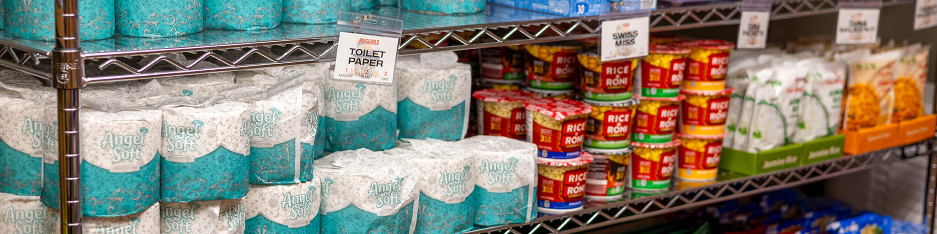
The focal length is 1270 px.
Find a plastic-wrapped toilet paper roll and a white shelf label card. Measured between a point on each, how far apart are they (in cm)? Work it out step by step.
Plastic-wrapped toilet paper roll: at (113, 163), depth ≈ 140.0 cm
White shelf label card: at (365, 58), depth ≈ 151.9 cm
Difference in the image plane ≈ 29.5 cm
Depth difference = 151.9 - 140.0 = 11.9 cm
Distance = sqrt(difference in the image plane^2 + depth difference^2) = sqrt(29.5^2 + 11.9^2) = 31.8 cm
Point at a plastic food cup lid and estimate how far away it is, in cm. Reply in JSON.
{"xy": [557, 106], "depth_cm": 177.2}
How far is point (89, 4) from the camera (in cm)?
142.5
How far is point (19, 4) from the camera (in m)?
1.416
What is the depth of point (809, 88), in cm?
203.6
